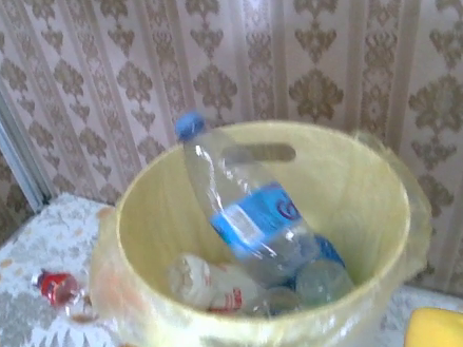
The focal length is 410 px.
**Question:** Determine the length of the bottle seen at (248, 207). Give it in mm. Roughly is fine.
**Answer:** 198

